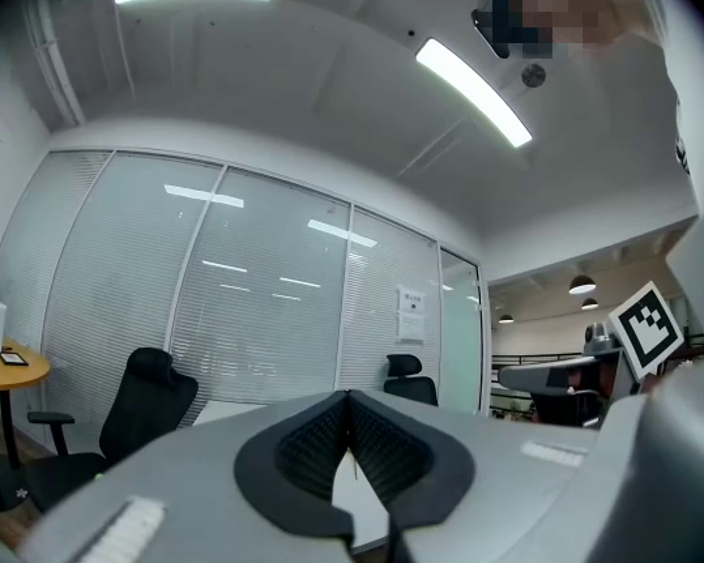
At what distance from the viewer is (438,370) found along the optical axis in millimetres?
1734

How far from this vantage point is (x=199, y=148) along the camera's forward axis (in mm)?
1208

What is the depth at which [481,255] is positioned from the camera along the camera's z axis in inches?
107.54

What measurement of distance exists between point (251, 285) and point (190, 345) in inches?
20.68

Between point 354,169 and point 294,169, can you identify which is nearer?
point 294,169

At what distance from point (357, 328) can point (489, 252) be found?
100.92 inches

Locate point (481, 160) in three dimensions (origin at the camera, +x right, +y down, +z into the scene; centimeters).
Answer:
(174.6, -167.6, 220.2)

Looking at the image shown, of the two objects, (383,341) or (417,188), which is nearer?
(383,341)

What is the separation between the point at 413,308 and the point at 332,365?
90.8 centimetres

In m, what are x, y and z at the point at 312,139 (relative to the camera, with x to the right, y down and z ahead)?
(-0.392, -1.465, 1.777)

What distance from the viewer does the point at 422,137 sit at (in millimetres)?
2092

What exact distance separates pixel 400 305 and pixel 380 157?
177.1 cm

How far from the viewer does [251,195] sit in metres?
1.336

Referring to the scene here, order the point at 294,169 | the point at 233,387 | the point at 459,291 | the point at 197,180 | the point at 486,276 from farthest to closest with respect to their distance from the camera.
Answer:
the point at 486,276
the point at 459,291
the point at 294,169
the point at 197,180
the point at 233,387

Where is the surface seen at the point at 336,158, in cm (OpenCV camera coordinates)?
(-15.4, -125.1, 184.1)

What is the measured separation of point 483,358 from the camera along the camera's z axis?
2187 mm

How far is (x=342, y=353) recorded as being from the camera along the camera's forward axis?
1341 mm

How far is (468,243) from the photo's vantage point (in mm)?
2613

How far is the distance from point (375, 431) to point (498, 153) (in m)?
3.277

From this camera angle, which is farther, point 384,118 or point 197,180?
point 384,118

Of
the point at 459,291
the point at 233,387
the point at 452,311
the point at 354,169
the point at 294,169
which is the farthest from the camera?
the point at 459,291

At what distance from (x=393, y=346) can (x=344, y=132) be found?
2.358m

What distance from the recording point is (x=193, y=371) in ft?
2.894
